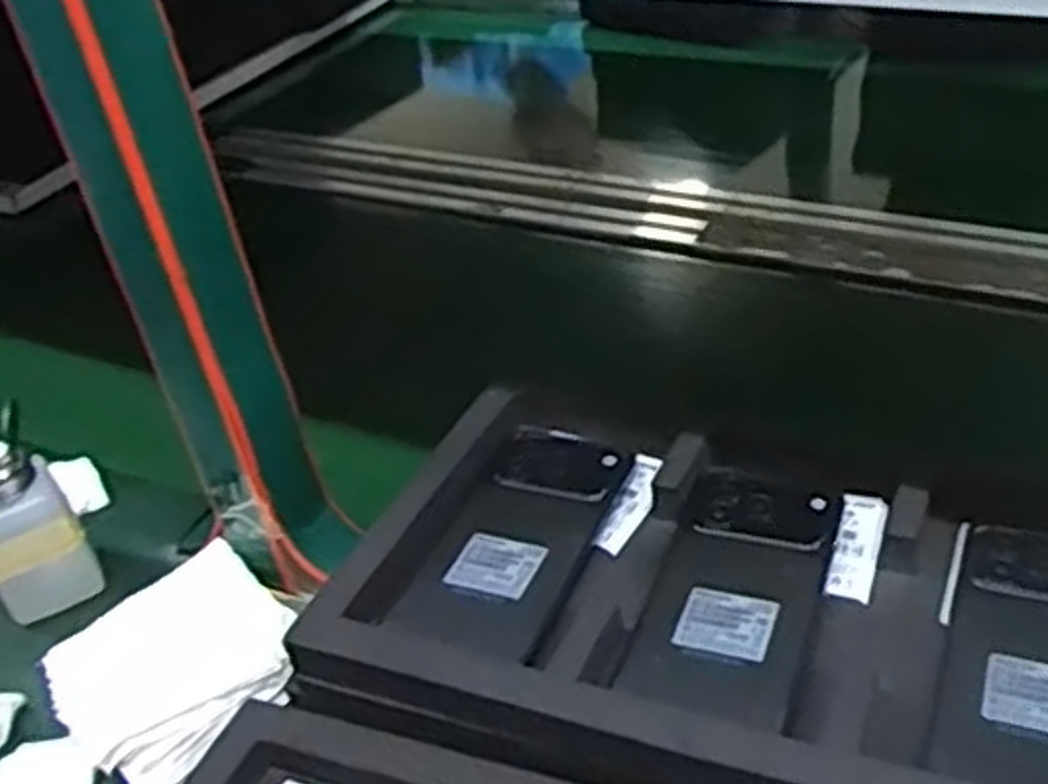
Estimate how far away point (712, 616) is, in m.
0.517
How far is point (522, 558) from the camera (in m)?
0.562
